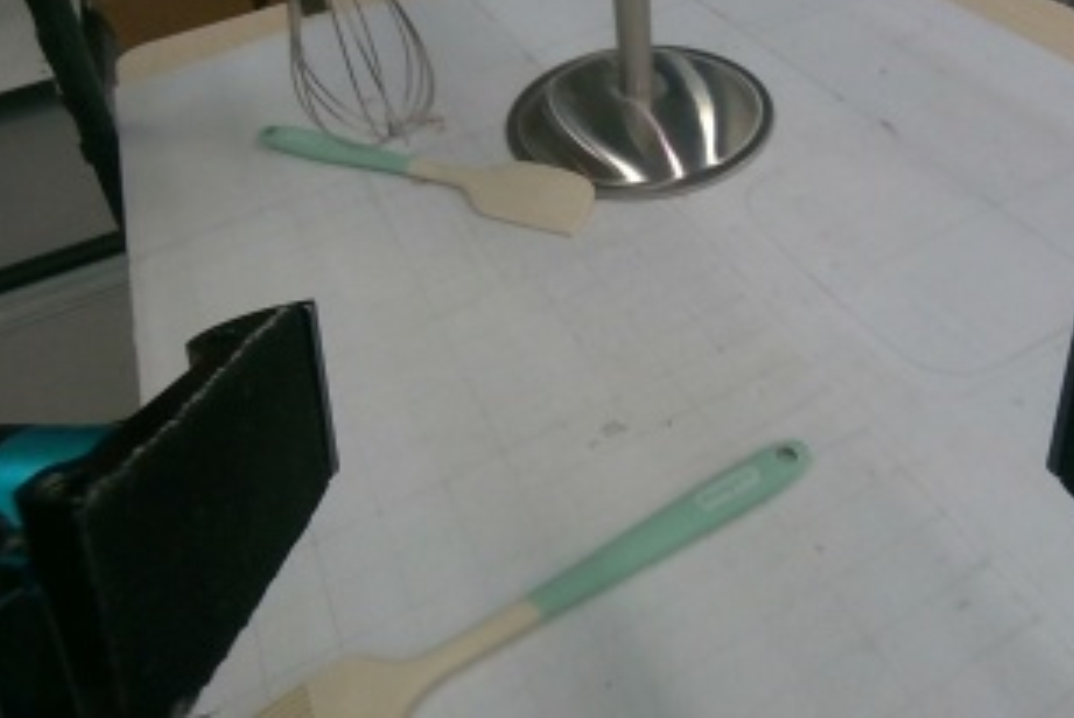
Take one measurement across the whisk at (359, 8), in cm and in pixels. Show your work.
True size ≈ 8.1 cm
Edges: (287, 13), (399, 6)
Size in the image = sqrt((399 - 287)^2 + (13 - 6)^2) = 112 px
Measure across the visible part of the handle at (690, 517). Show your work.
True size ≈ 10.5 cm
Edges: (537, 607), (806, 450)
Size in the image = sqrt((806 - 537)^2 + (607 - 450)^2) = 311 px
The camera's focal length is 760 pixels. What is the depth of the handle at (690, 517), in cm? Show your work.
Distance = focal length * true size / size in the image = 760 * 10.5 / 311 = 25.7 cm
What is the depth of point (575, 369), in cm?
30.5
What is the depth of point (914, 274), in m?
0.33
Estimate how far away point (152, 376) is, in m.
0.32
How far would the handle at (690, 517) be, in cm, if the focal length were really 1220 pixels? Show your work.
Distance = focal length * true size / size in the image = 1220 * 10.5 / 311 = 41.2 cm
